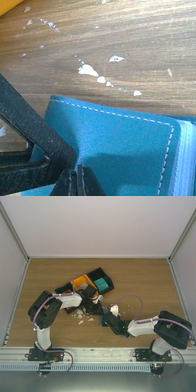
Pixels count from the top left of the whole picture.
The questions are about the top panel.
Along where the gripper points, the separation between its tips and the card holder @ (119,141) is 0.01 meters.
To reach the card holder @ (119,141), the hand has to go right.
